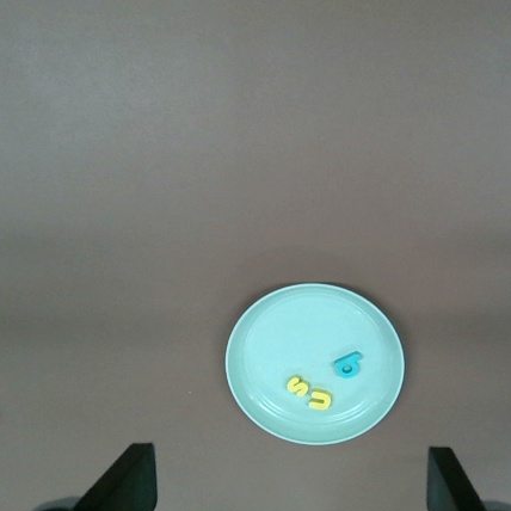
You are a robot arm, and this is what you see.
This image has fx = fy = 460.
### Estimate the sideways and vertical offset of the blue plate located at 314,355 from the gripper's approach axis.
1 mm to the right, 59 mm down.

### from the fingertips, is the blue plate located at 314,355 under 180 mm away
Nope.

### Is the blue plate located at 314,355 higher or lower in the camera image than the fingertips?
Higher.

